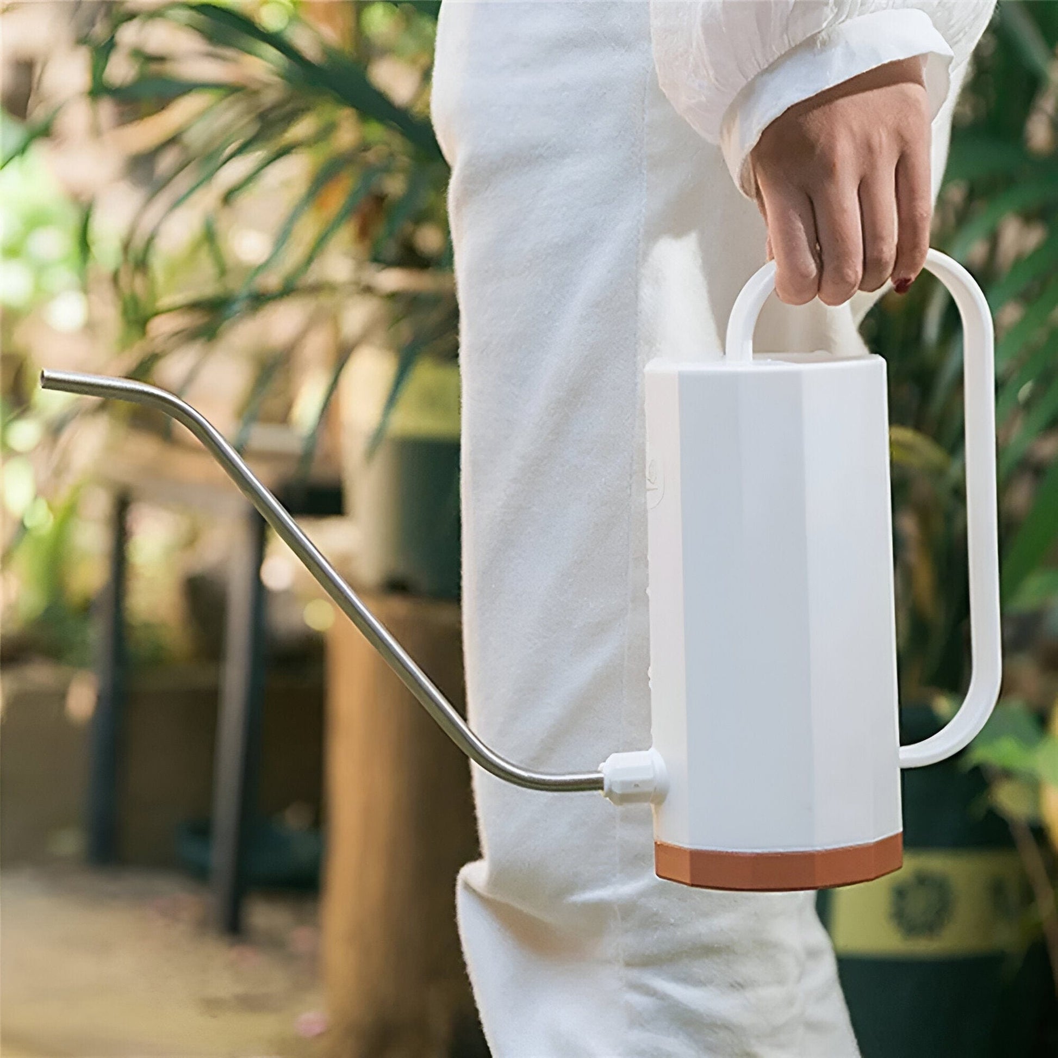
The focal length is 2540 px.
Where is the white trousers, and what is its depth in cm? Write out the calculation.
Position in the image: (574, 533)
Edge pixels: (560, 0), (634, 1052)
Span in the image = √((634 − 560)² + (1052 − 0)²) = 1055 px
True span ≈ 50.3 cm
Distance from the camera = focal length × true span / span in the image = 2540 × 50.3 / 1055 = 121.1 cm
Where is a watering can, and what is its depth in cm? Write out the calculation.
Position in the image: (745, 607)
Edge pixels: (41, 377), (989, 703)
Span in the image = √((989 − 41)² + (703 − 377)²) = 1002 px
True span ≈ 42.0 cm
Distance from the camera = focal length × true span / span in the image = 2540 × 42.0 / 1002 = 106.5 cm
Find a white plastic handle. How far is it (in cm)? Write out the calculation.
Position in the image: (975, 491)
Edge pixels: (928, 254), (983, 724)
Span in the image = √((983 − 928)² + (724 − 254)²) = 473 px
True span ≈ 21.3 cm
Distance from the camera = focal length × true span / span in the image = 2540 × 21.3 / 473 = 114.4 cm
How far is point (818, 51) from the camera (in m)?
1.075
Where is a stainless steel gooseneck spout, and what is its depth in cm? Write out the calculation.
Position in the image: (319, 574)
Edge pixels: (44, 372), (573, 790)
Span in the image = √((573 − 44)² + (790 − 372)²) = 674 px
True span ≈ 28.5 cm
Distance from the camera = focal length × true span / span in the image = 2540 × 28.5 / 674 = 107.4 cm
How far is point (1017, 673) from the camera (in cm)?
236.1
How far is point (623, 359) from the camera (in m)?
1.198
